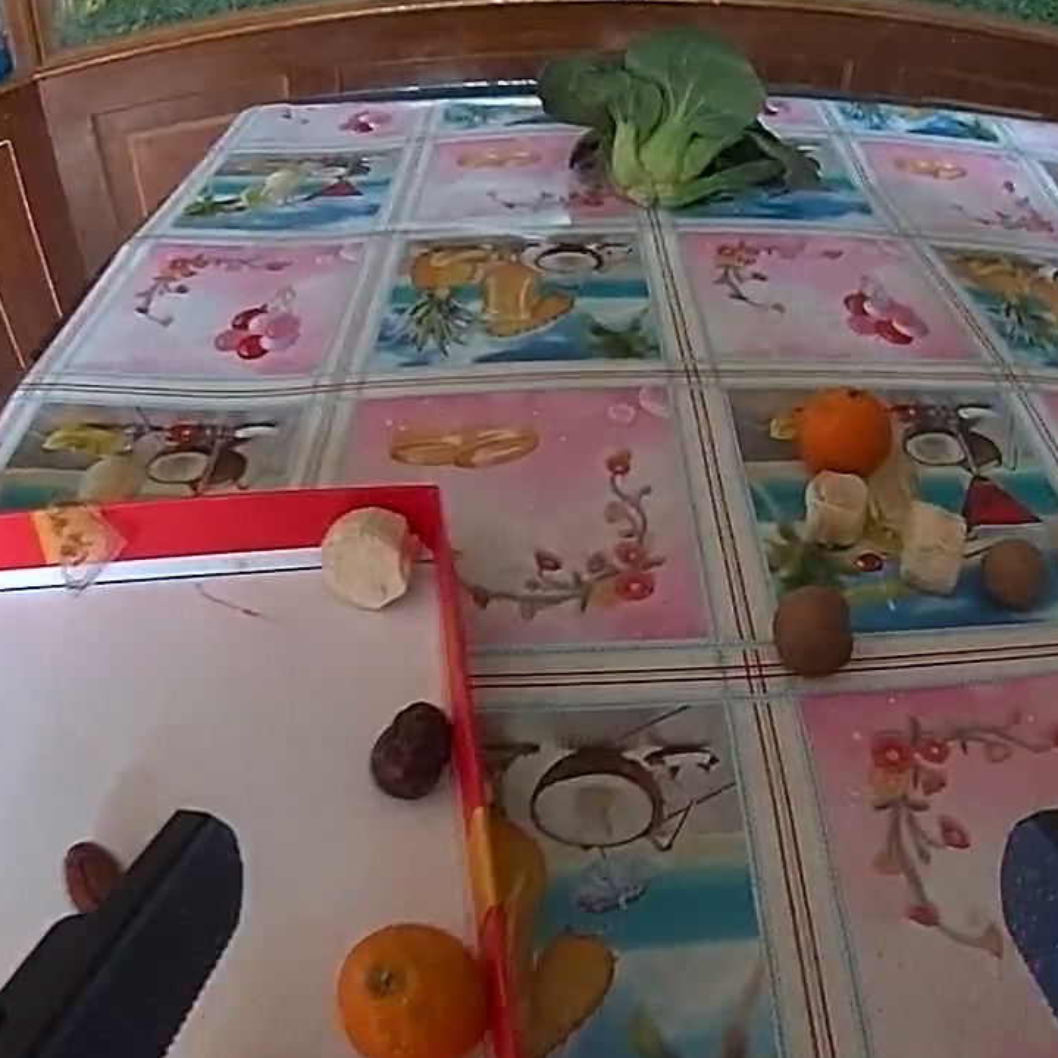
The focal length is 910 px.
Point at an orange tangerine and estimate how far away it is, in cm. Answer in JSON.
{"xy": [845, 431], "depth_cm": 29.9}
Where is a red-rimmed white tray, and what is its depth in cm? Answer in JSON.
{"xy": [100, 641], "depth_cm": 24.3}
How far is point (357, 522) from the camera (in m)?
0.26
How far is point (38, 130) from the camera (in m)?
1.08
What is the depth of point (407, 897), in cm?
19.9
